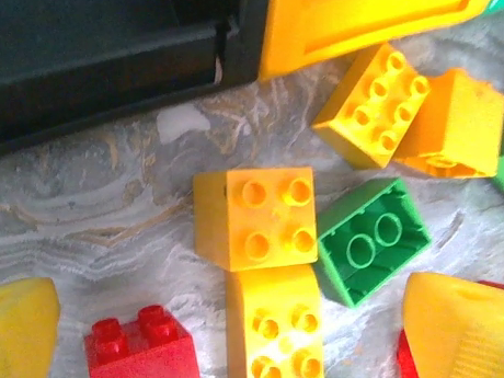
Which of the yellow brick at (255,217) or the red brick at (141,351) does not have the other one to its right, from the camera's view?
(A) the yellow brick (B) the red brick
A
If you traced a finger across the picture starting from its right side, would it hit the red brick at (141,351) after the yellow brick at (255,217)?
(A) no (B) yes
B
